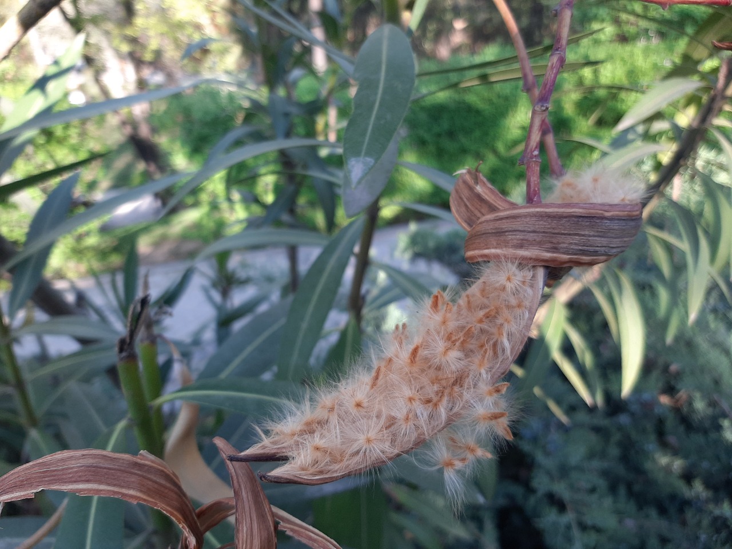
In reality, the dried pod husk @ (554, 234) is 0.6 in wide.
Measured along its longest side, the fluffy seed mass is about 3.0 in.
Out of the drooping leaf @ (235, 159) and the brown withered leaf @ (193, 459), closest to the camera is the brown withered leaf.
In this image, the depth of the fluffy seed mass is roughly 4.6 in.
